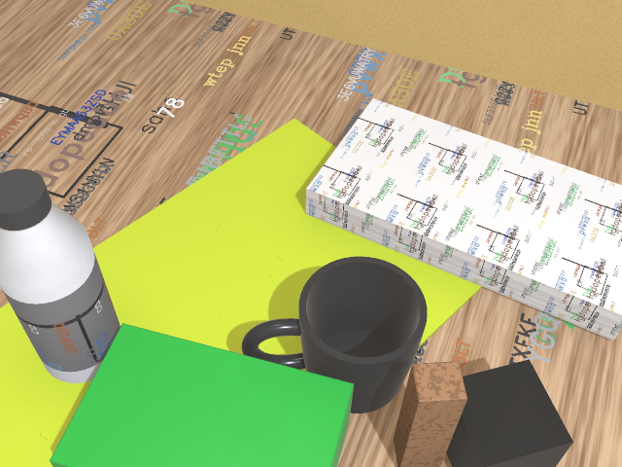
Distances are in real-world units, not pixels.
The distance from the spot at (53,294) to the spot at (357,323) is 19.2 cm.
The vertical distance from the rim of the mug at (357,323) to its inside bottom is 6.7 cm.
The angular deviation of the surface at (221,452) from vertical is 90 deg.
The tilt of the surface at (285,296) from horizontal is 0 deg.
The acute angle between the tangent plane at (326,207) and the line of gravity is 0 deg.
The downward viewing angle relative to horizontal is 50 deg.
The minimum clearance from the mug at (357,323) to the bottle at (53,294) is 8.3 cm.
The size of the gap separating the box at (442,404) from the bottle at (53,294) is 18.2 cm.
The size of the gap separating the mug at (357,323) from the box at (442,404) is 1.5 cm.
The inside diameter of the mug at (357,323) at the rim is 6.5 cm.
